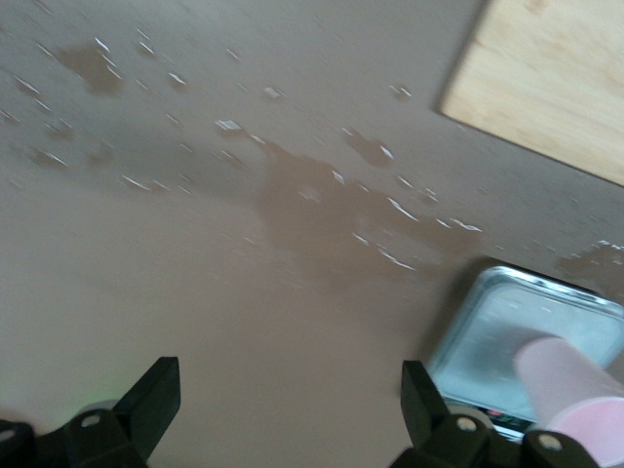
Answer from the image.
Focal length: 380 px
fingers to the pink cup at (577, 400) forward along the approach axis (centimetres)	11
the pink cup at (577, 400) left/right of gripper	right
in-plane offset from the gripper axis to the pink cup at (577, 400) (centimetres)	21 to the right / 7 down
